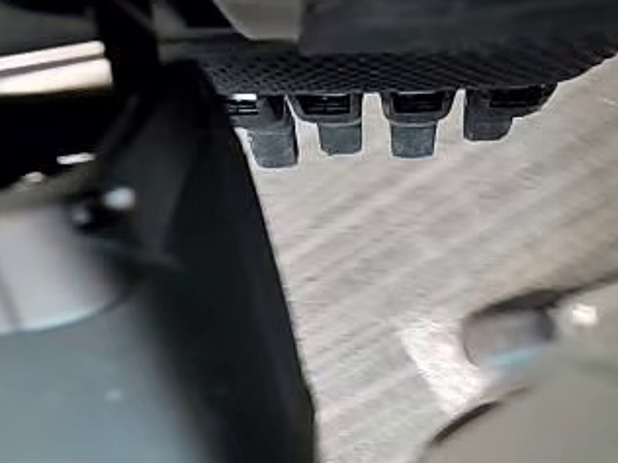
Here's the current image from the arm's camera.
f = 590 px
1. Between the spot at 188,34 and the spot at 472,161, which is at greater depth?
The spot at 472,161 sits farther back.
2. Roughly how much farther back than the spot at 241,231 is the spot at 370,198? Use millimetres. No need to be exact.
582 mm more distance.
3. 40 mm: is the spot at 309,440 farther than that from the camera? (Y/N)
Y
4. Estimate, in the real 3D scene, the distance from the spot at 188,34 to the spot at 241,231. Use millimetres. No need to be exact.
I'd say 23 mm.
